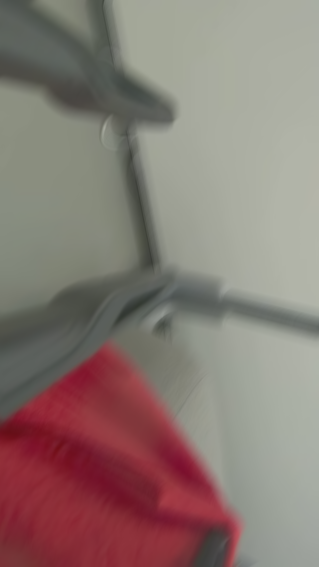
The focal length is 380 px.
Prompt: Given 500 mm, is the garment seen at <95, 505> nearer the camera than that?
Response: yep

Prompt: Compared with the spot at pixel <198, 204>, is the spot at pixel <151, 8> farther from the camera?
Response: nope

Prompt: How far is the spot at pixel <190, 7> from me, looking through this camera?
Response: 559 mm

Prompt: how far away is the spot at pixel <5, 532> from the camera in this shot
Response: 203 mm

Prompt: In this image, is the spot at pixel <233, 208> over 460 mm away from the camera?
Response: yep

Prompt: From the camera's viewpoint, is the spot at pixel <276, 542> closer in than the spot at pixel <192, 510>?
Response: nope

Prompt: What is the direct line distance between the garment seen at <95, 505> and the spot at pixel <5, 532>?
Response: 43 mm

